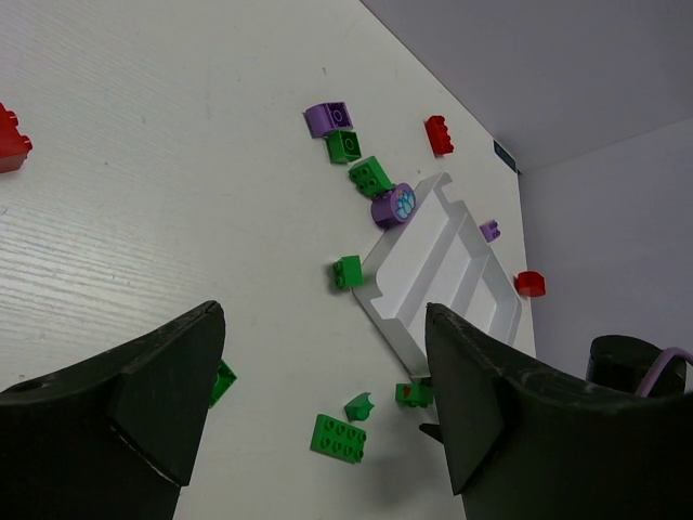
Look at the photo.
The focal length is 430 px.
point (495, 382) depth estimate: 81 mm.
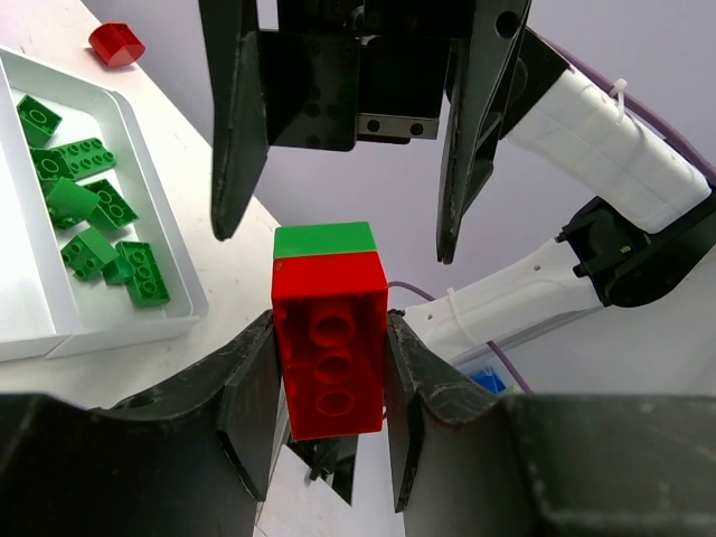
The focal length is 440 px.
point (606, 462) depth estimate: 30 mm.
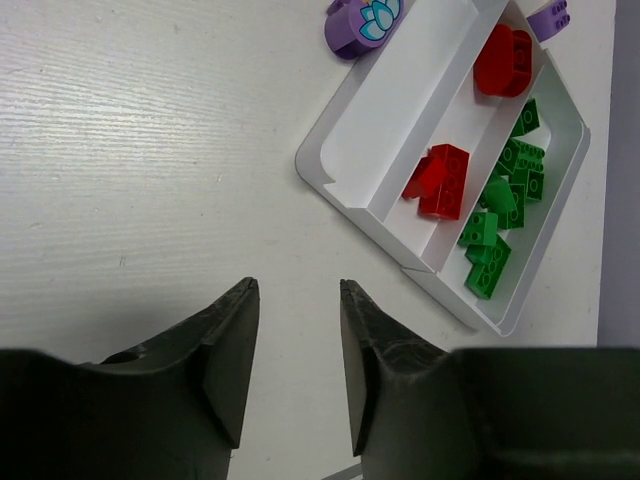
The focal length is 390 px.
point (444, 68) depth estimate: 372 mm.
